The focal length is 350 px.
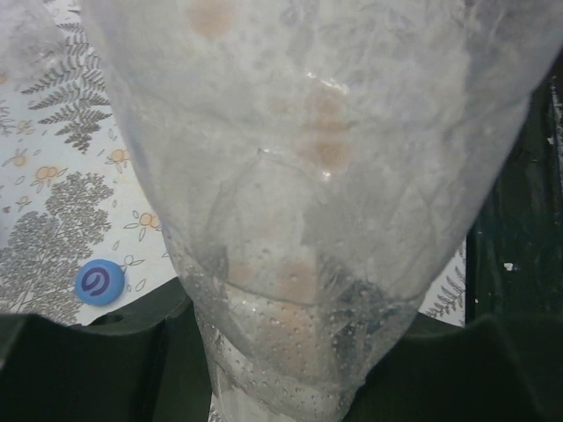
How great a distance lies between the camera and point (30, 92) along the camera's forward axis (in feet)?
0.97

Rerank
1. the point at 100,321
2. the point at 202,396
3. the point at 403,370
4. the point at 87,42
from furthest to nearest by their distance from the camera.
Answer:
the point at 87,42 > the point at 202,396 > the point at 100,321 > the point at 403,370

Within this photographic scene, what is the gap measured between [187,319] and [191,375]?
0.056ft

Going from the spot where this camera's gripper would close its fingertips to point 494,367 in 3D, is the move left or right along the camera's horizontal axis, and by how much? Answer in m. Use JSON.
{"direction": "right", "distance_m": 0.024}

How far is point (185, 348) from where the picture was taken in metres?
0.09

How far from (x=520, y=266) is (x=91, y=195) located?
0.32 meters

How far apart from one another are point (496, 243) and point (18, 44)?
0.44 m

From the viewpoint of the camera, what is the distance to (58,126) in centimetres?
28.3

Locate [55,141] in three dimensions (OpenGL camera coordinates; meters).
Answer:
(-0.178, 0.060, -0.278)

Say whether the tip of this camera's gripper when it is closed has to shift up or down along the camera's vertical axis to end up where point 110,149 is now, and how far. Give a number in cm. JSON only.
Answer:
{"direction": "up", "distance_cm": 6.9}

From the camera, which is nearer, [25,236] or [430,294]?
[430,294]

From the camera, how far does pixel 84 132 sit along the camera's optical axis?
0.919 ft

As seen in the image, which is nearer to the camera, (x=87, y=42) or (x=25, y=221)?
(x=25, y=221)

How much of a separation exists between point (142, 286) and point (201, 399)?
0.15 metres

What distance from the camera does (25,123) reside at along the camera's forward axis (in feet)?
0.93

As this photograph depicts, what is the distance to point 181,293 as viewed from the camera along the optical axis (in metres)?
0.09

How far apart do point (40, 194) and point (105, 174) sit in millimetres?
51

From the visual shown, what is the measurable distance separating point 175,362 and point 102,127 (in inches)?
10.14

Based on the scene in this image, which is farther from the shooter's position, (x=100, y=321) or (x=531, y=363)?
(x=100, y=321)

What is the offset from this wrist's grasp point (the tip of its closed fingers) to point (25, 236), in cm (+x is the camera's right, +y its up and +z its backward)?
(-18.4, 0.1, -10.3)

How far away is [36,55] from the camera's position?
0.31 meters

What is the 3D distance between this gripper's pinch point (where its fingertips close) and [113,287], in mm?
140

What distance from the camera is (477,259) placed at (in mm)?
242

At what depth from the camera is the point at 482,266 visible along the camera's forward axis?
24.0cm

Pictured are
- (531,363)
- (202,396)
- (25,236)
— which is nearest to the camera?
(531,363)

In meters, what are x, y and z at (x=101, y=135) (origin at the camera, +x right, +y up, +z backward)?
(-0.141, 0.064, -0.278)

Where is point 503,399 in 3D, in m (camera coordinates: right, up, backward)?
(0.023, -0.018, -0.034)
